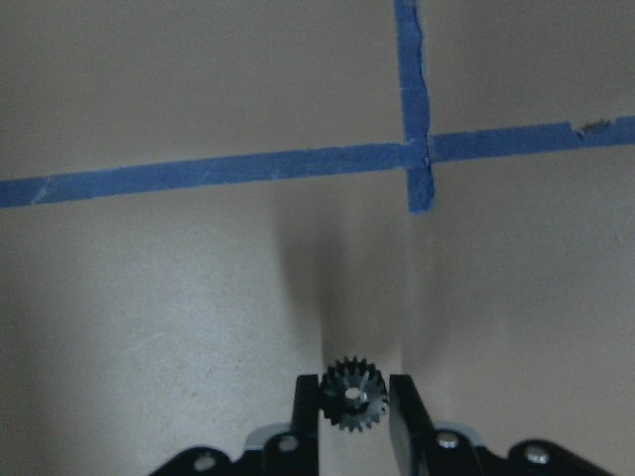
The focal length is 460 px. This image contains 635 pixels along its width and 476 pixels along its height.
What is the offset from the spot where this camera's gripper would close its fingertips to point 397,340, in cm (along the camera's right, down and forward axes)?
(1.8, -1.9, 1.5)

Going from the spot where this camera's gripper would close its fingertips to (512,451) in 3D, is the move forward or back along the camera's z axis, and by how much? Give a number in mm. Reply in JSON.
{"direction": "back", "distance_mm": 54}

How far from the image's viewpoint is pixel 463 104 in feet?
0.543

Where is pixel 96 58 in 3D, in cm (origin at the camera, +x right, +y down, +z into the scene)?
(-8.0, -6.5, 16.6)

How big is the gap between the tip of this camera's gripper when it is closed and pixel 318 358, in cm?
2.3

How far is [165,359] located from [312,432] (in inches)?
3.18

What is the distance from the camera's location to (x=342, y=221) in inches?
6.72

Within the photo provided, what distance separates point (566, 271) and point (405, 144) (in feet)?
0.250

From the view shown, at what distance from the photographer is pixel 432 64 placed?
0.164 meters

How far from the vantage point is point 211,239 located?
172mm

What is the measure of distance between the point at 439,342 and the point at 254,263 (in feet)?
0.249

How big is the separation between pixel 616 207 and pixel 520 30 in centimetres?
7.3

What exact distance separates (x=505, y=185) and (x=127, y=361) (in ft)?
0.515

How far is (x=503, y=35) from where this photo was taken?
163 millimetres

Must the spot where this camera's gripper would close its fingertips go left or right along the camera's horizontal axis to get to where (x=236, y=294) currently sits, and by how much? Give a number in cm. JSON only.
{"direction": "left", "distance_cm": 4.3}

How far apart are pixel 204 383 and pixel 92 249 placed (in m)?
0.066

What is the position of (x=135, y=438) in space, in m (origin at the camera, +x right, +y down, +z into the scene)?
(-0.072, 0.079, 0.181)

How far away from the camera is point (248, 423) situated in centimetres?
18.0

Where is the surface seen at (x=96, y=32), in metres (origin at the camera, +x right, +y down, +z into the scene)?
(-0.080, -0.074, 0.165)

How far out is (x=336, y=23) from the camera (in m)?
0.163

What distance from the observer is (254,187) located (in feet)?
0.558

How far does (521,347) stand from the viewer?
17.4 centimetres
